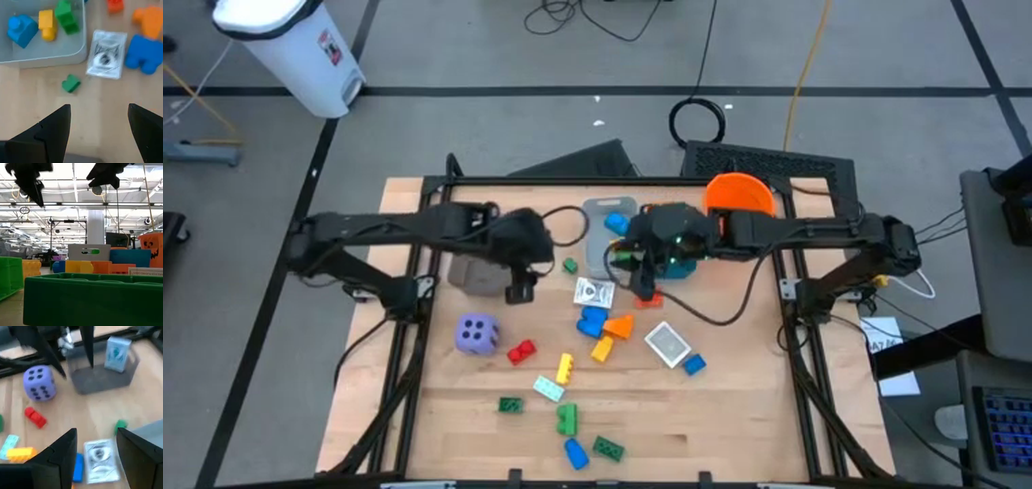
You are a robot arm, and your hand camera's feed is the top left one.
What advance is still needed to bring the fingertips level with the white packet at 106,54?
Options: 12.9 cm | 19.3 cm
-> 19.3 cm
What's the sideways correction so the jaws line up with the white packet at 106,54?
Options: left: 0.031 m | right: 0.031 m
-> right: 0.031 m
